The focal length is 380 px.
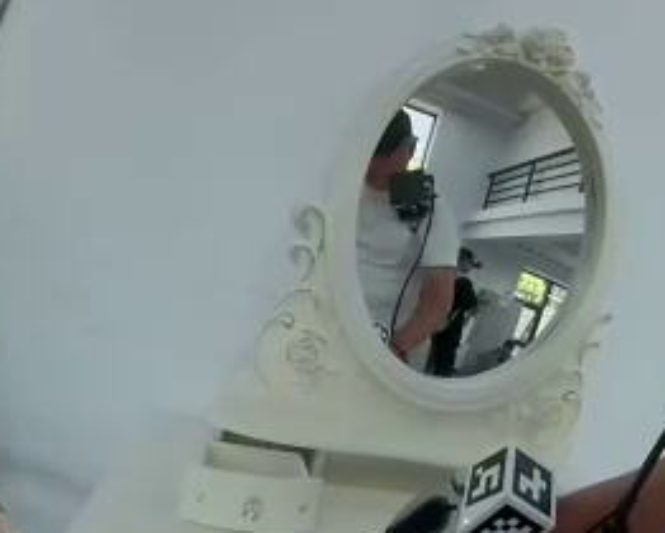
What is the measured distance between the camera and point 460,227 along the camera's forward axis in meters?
0.715

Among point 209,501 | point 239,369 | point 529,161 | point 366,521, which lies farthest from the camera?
point 529,161

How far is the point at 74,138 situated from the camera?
637 mm

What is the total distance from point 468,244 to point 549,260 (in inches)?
6.99

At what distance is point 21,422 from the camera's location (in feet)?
2.078

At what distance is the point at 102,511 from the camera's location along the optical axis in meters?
0.353

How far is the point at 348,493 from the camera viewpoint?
531 mm

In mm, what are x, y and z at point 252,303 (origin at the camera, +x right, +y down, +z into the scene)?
(-136, 59, 651)

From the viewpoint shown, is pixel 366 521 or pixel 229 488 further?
pixel 366 521

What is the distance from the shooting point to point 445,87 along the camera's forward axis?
2.214 ft

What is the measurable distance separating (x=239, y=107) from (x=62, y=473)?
801mm

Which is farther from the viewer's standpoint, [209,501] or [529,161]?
[529,161]

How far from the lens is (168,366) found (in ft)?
2.144

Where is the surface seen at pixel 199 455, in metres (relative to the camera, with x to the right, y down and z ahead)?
(-0.185, 0.244, 0.454)

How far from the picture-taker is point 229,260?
65.0 cm

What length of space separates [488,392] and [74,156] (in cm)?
86.7

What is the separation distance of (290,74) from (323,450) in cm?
61.0

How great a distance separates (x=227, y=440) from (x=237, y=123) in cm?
50.7

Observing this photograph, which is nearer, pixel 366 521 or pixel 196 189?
pixel 366 521

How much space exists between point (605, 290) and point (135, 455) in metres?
0.915

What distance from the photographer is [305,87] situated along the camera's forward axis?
651 millimetres

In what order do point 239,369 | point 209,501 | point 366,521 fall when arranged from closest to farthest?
point 209,501 < point 366,521 < point 239,369

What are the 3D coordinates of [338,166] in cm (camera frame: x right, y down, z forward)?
(1.0, -16.0, 63.3)
